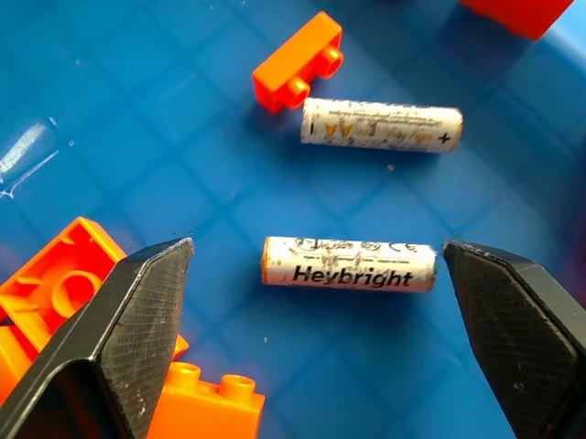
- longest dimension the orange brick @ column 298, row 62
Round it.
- 0.03 meters
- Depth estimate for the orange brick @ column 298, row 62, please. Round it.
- 0.11 meters
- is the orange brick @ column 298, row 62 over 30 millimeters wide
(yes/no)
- no
